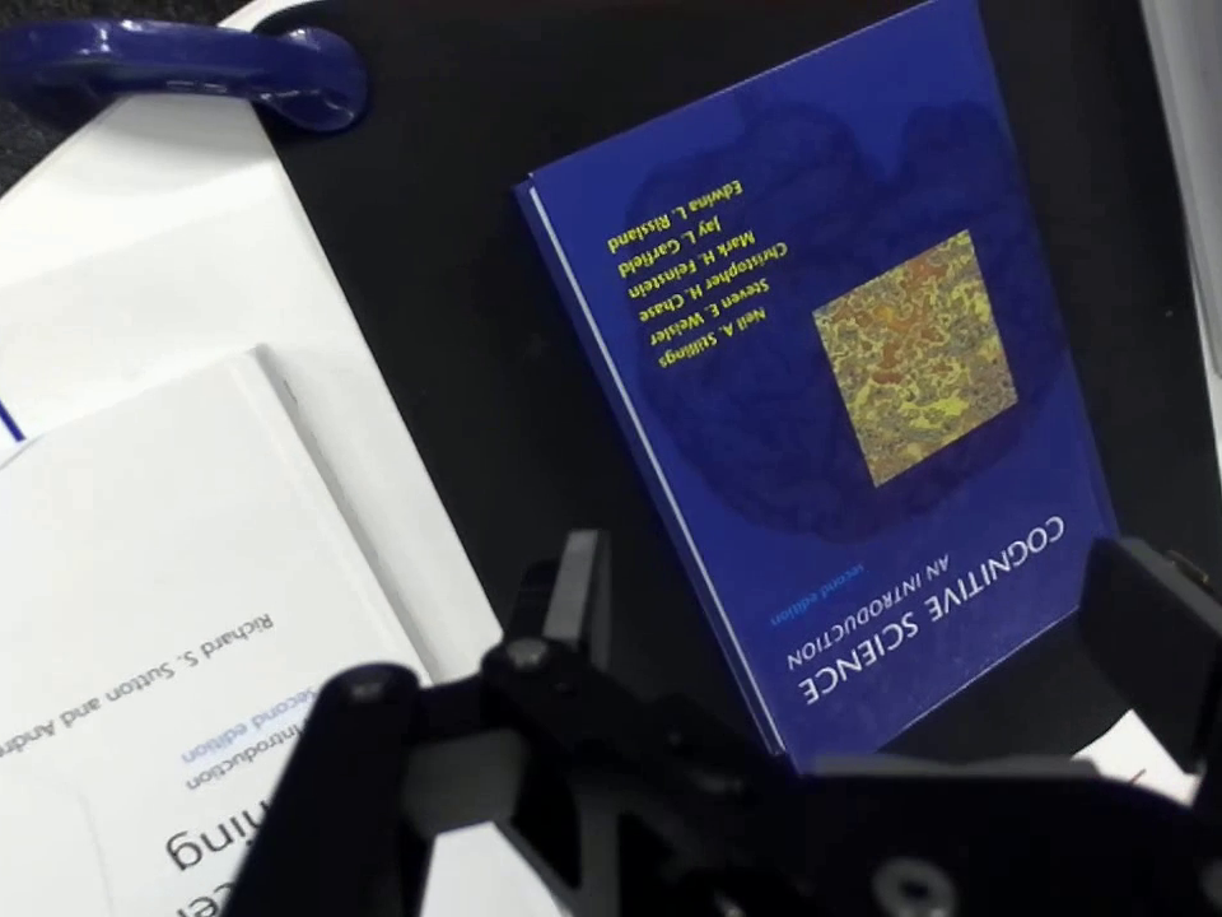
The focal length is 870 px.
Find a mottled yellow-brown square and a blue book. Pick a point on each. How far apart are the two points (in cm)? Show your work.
Mottled yellow-brown square: pixel (906, 329), depth ≈ 33.0 cm
Blue book: pixel (788, 237), depth ≈ 30.5 cm
Difference in the image plane ≈ 5.6 cm
Depth difference = 33.0 − 30.5 = 2.5 cm
Total distance = √(difference in the image plane² + depth difference²) = √(5.6² + 2.5²) = 6.1 cm
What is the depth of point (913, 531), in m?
0.347
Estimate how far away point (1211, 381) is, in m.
0.455
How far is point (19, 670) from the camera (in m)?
0.247
